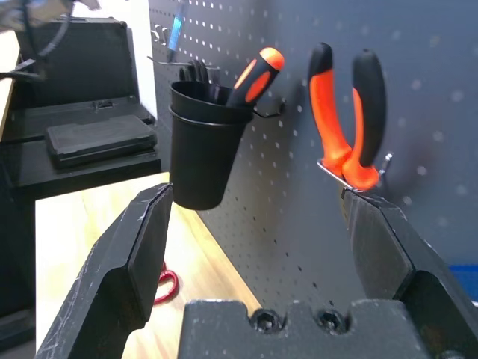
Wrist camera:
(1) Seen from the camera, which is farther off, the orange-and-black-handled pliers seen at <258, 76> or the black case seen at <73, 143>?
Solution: The black case is further.
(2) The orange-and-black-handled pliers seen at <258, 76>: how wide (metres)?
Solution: The orange-and-black-handled pliers seen at <258, 76>: about 0.025 m.
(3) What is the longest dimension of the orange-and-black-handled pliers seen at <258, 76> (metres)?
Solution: 0.058 m.
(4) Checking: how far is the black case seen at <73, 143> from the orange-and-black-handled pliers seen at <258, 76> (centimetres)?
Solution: ~87.6 cm
